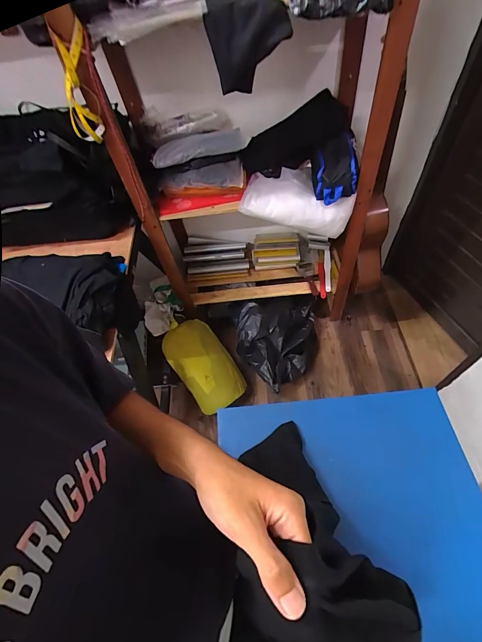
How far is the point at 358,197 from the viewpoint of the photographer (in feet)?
3.572

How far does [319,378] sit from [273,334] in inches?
13.59

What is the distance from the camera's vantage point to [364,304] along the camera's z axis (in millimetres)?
1912

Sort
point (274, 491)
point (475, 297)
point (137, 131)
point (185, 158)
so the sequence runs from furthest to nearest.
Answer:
point (475, 297)
point (137, 131)
point (185, 158)
point (274, 491)

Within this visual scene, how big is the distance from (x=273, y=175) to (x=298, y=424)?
2.977 ft

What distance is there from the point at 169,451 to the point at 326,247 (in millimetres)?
1465

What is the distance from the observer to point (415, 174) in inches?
56.89

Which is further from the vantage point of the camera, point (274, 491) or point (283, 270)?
point (283, 270)

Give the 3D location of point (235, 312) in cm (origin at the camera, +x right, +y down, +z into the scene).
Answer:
(-3.5, -5.0, 186.3)

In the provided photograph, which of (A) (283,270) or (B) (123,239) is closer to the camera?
(B) (123,239)

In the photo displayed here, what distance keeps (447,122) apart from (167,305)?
1.365 meters

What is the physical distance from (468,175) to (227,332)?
1.305 metres

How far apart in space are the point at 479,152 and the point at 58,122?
154.8cm

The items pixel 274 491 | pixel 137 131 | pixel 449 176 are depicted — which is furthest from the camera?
pixel 449 176

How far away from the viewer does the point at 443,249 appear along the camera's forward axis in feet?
5.253

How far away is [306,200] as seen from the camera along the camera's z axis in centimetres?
109.8

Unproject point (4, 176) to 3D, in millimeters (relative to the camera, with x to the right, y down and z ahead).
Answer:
(-698, -427, 946)

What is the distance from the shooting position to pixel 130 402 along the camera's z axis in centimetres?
39.5

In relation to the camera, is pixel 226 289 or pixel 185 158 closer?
pixel 185 158

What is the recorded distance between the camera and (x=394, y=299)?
1857 mm

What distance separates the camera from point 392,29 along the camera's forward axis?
75.9cm

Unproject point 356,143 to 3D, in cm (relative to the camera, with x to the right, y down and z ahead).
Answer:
(41.6, -63.8, 114.8)

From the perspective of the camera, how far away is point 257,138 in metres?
1.183
